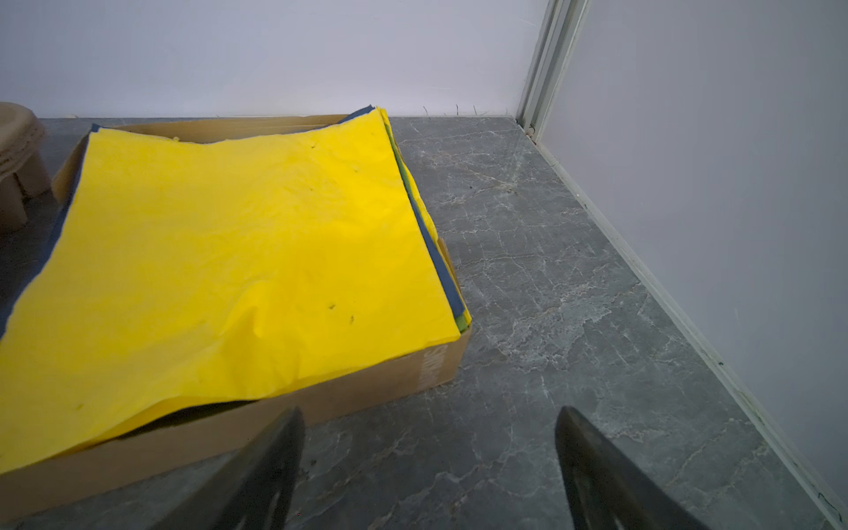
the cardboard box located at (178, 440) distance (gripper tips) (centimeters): 10.3
